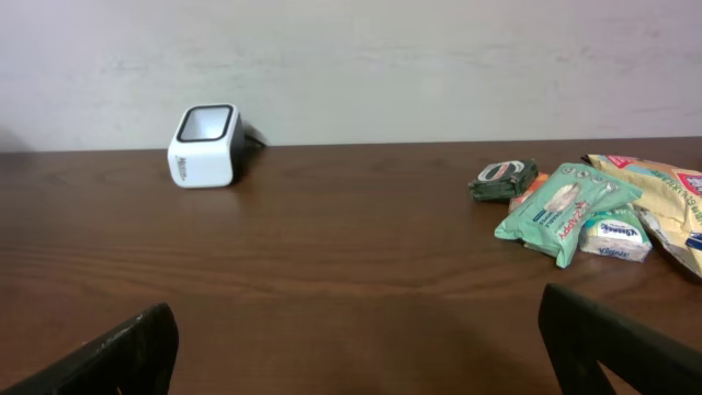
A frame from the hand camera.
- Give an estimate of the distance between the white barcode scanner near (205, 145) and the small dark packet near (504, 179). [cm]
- 38.2 cm
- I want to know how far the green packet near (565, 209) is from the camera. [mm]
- 348 mm
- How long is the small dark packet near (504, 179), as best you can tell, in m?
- 0.080 m
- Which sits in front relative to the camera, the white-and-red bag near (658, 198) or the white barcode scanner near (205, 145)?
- the white-and-red bag
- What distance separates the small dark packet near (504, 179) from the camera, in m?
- 0.415 m
